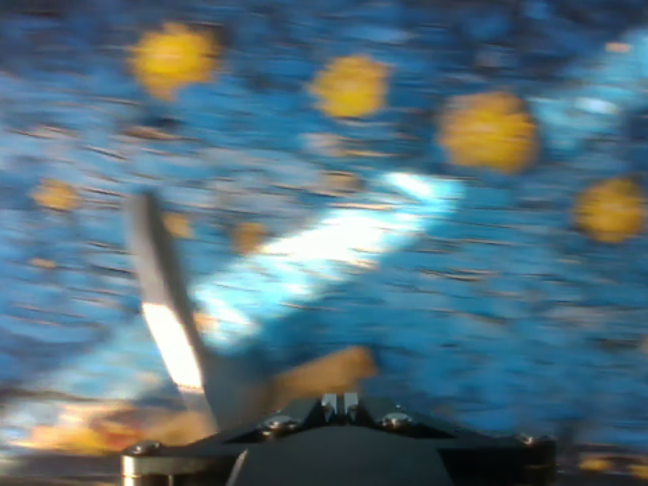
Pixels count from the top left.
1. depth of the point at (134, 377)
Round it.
about 43 centimetres
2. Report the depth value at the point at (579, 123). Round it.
about 42 centimetres
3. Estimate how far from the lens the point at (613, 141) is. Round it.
about 43 centimetres
